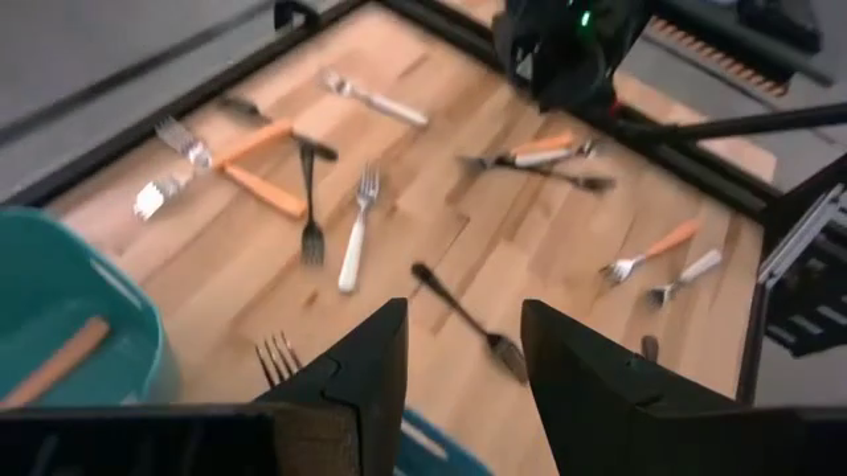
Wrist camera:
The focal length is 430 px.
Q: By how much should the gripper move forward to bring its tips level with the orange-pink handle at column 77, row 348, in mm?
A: The orange-pink handle at column 77, row 348 is 220 millimeters ahead.
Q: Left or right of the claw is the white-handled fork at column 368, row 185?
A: The answer is left.
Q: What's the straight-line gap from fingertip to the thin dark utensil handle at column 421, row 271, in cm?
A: Close to 37.4 centimeters.
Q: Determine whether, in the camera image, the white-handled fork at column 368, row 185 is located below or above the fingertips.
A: The white-handled fork at column 368, row 185 appears above the fingertips in the camera image.
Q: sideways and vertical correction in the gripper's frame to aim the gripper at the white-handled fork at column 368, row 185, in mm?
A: Aligning the claw with the white-handled fork at column 368, row 185 in the gripper frame takes 84 millimeters to the left and 59 millimeters down.
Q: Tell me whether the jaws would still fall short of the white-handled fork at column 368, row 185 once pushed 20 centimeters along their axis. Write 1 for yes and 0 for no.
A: 1
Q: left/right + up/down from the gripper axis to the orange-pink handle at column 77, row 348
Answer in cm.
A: Move 31.8 centimeters to the left and 15.9 centimeters down.
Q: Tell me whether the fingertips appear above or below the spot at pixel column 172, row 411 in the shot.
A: The fingertips appear above the spot at pixel column 172, row 411 in the shot.
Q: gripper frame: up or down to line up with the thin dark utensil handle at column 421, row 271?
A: It's down in the gripper's frame.
